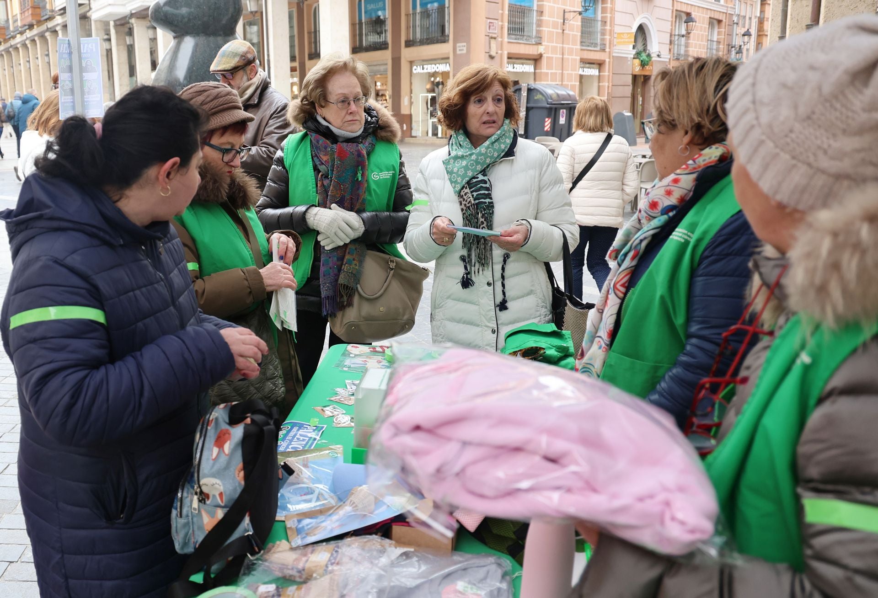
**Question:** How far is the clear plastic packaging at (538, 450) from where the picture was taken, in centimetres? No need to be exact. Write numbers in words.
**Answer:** One hundred twenty-two centimetres

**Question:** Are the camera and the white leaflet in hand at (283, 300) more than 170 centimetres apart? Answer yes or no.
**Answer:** Yes

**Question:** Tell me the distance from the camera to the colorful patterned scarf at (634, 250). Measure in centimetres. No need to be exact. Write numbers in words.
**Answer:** One hundred ninety-three centimetres

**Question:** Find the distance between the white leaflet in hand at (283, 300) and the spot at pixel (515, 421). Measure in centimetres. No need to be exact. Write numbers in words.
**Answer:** One hundred twenty-seven centimetres

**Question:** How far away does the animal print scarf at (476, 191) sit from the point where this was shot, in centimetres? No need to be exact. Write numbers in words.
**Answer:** Two hundred seventy-one centimetres

